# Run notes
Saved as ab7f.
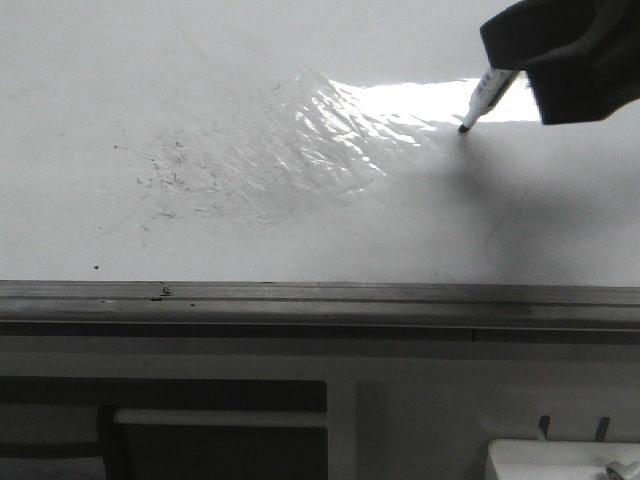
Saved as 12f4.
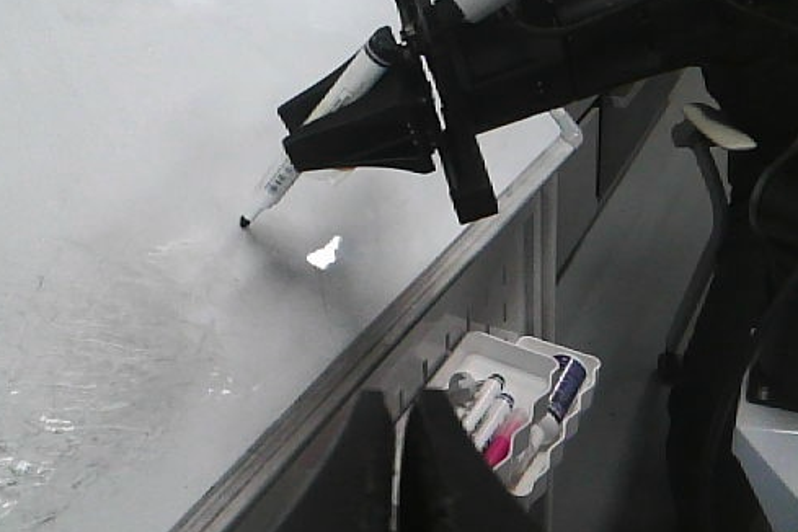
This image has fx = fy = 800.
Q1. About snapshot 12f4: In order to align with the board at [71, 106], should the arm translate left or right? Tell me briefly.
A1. Left!

